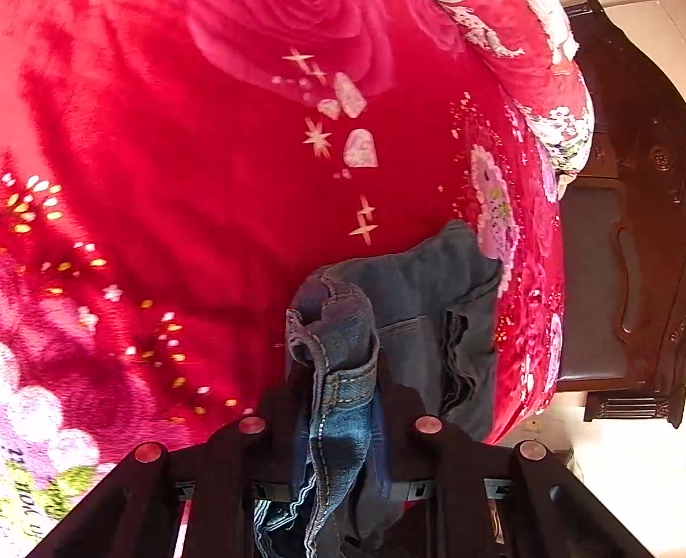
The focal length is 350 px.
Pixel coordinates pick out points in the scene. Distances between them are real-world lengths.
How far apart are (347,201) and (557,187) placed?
3.566 feet

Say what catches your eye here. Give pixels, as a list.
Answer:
- pants [346,352]
- dark carved wooden headboard [637,217]

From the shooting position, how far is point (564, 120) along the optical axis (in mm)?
676

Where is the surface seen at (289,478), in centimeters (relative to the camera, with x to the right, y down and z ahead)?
(-1.3, 4.7, 7.1)

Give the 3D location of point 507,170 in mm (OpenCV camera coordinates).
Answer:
(318, -208, 590)

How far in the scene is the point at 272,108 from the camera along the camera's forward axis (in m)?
0.211

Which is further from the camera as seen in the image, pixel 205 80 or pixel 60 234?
pixel 205 80

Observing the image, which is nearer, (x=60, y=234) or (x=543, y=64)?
(x=60, y=234)

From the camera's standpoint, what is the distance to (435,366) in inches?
10.85

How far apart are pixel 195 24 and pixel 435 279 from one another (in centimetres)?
27.8

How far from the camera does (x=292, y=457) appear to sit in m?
0.077

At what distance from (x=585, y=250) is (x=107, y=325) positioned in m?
1.319

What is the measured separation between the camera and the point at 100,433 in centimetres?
12.6

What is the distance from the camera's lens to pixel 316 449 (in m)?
0.103

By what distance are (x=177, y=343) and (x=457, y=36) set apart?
0.646m

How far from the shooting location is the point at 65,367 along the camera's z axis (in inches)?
4.61

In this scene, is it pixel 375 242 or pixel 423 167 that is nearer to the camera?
pixel 375 242

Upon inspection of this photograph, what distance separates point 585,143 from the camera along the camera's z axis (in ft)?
2.586
